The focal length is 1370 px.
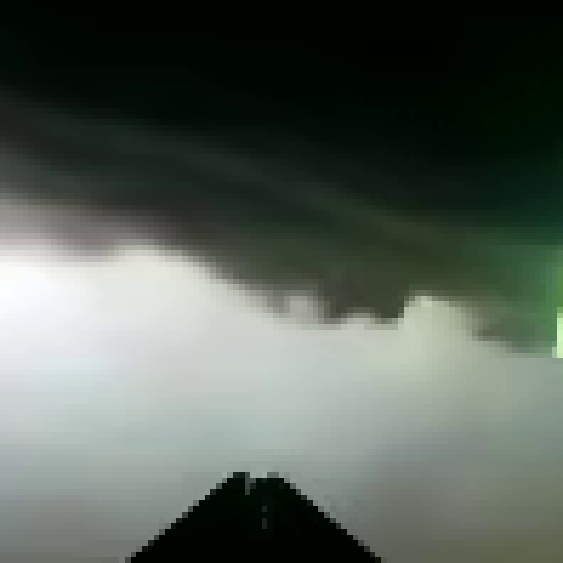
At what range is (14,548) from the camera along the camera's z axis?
453mm

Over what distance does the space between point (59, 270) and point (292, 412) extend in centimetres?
9.8

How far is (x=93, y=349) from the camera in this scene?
1.462ft

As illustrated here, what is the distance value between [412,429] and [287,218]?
9.5 cm

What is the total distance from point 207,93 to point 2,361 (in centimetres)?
10.8

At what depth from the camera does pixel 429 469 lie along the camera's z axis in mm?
498

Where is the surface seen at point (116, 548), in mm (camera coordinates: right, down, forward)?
(-56, 91, 464)

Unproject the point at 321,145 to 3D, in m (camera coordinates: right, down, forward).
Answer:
(0.013, -0.045, 0.448)

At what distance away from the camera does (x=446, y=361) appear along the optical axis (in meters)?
0.483

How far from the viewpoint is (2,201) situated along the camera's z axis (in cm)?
42.4

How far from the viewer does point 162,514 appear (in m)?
0.465

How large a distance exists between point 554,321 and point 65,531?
186mm

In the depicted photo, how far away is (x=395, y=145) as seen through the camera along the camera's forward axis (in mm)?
455

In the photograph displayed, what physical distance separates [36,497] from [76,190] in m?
0.105

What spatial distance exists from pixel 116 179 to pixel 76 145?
0.017 meters

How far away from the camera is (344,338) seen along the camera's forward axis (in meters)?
0.475

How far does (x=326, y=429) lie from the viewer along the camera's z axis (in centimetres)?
48.1

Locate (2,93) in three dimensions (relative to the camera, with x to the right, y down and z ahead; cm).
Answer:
(-8.5, -5.7, 41.4)
